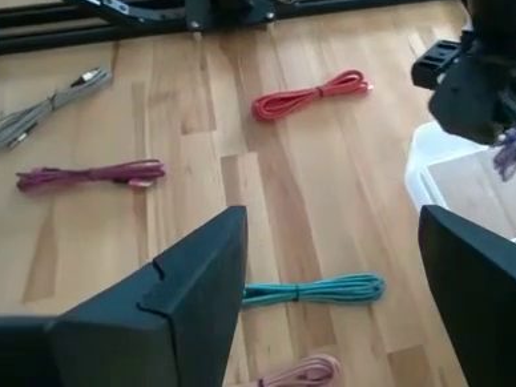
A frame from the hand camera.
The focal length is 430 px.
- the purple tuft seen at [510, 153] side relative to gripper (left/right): Right.
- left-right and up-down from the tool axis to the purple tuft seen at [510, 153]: Right 18 cm / down 9 cm.
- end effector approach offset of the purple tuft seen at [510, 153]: 28 cm.
